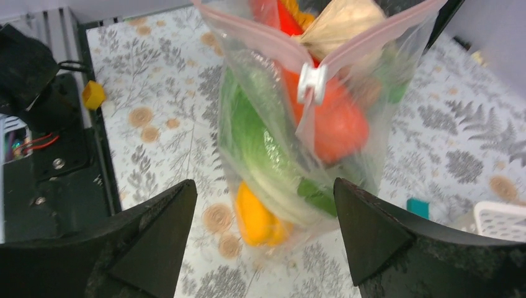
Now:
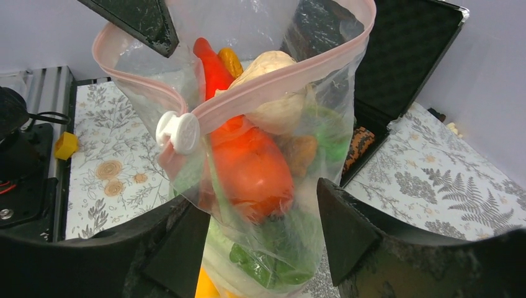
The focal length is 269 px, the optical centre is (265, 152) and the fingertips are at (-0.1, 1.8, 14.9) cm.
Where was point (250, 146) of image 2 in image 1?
[338, 93]
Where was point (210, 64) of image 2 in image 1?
[280, 3]
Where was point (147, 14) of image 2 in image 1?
out of view
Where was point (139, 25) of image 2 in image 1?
out of view
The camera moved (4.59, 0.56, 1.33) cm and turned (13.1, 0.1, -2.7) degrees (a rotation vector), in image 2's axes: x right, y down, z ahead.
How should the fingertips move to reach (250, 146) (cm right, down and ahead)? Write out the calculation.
Same point in image 1: (338, 93)
Lens distortion: small
Corrected for the turn = (338, 93) rotated by (-13.1, -0.1, 2.7) degrees = (337, 159)
Shift in x = 337 - 250 = 87 px
Pixels from centre = 337 - 265 = 72 px
Depth = (focal length * move right - pixels from centre * move ahead) / shift = (269 * 4.59 - 72 * 1.33) / 87 = (1234.71 - 95.76) / 87 = 1138.95 / 87 = 13.1 cm
Right of the camera = (x - centre x) * depth / focal length = (250 - 265) * 13.1 / 269 = -0.7 cm
Down from the camera = (y - centre y) * depth / focal length = (146 - 152) * 13.1 / 269 = -0.3 cm
From the fingertips = (right, down, depth) - fingertips = (-0.7, -0.3, 13.1) - (-0.1, 1.8, 14.9) = (-0.6, -2.1, -1.8) cm
Would the fingertips close on that exact spot? no
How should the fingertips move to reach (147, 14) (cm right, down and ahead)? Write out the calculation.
Same point in image 1: out of view, so can't triangulate
Depth by eye ≈ 15.5 cm
Right of the camera = (x - centre x) * depth / focal length = (147 - 265) * 15.5 / 269 = -6.8 cm
Down from the camera = (y - centre y) * depth / focal length = (14 - 152) * 15.5 / 269 = -8.0 cm
From the fingertips = (right, down, depth) - fingertips = (-6.8, -8.0, 15.5) - (-0.1, 1.8, 14.9) = (-6.7, -9.8, 0.6) cm
Would the fingertips close on that exact spot? no
